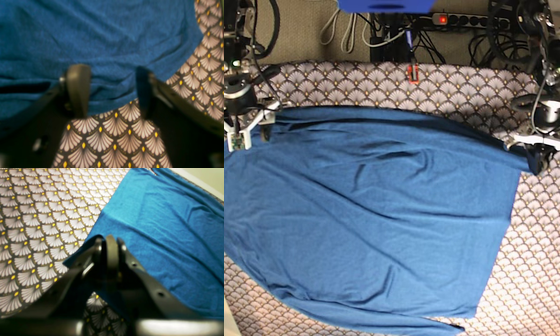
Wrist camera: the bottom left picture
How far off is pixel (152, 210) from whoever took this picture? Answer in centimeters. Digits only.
38.8
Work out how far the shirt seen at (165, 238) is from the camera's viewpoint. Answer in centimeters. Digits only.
35.0
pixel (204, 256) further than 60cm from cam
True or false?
False.
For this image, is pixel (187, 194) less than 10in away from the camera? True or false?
False.
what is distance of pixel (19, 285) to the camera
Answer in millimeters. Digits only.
192
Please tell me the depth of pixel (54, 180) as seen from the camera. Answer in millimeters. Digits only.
309
